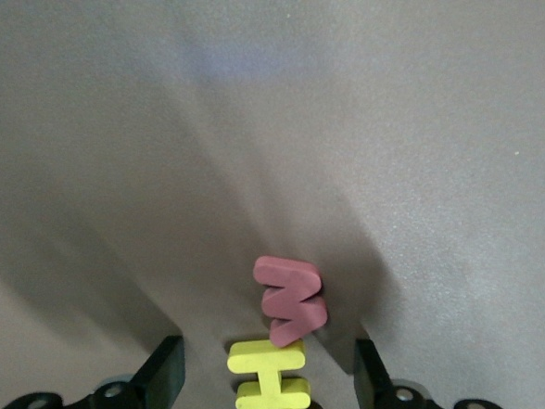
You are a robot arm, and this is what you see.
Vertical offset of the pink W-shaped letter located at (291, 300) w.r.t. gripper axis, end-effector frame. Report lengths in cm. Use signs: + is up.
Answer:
3.8
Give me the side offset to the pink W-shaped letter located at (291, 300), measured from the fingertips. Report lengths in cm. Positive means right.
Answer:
1.0
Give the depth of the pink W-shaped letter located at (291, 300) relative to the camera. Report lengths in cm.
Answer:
13.2
